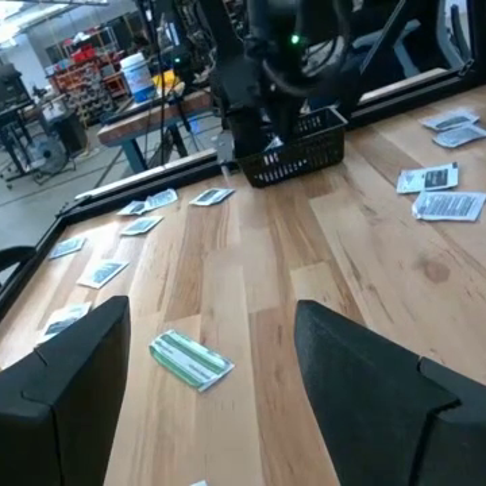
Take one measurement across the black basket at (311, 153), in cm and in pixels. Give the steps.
Actual span: about 15.1 cm
Edges: (244, 171), (345, 129)
Apparent span = sqrt((345 - 244)^2 + (171 - 129)^2) = 109 px
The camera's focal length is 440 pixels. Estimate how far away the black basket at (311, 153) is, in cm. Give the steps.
Distance = focal length * actual span / apparent span = 440 * 15.1 / 109 = 61.0 cm
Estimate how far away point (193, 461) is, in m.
0.280
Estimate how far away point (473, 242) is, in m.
0.371
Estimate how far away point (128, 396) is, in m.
0.356
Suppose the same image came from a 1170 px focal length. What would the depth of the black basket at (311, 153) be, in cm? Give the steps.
Distance = focal length * actual span / apparent span = 1170 * 15.1 / 109 = 162.1 cm
